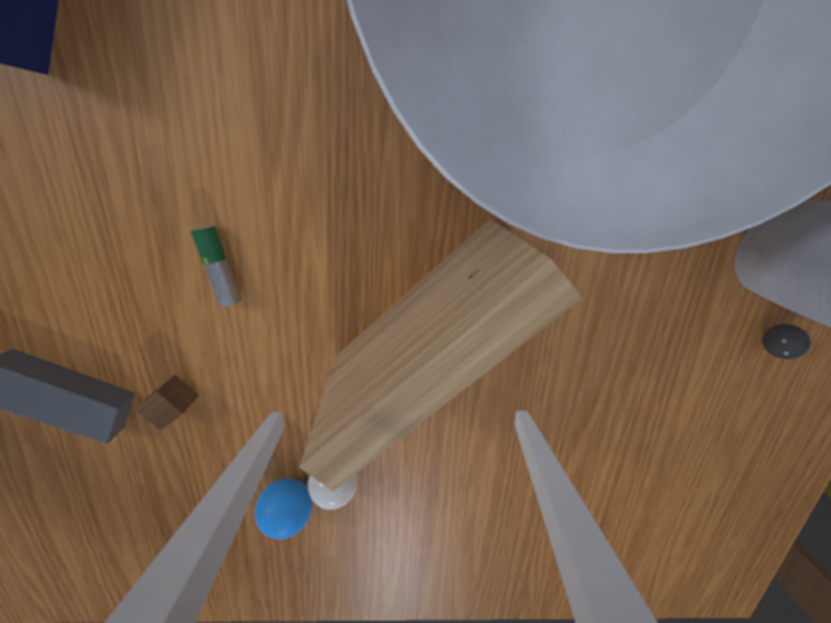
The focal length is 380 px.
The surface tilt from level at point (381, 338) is 90 degrees.
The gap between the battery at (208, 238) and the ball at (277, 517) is 0.147 meters.
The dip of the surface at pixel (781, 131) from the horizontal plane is 57 degrees.
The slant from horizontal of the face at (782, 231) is 86 degrees.
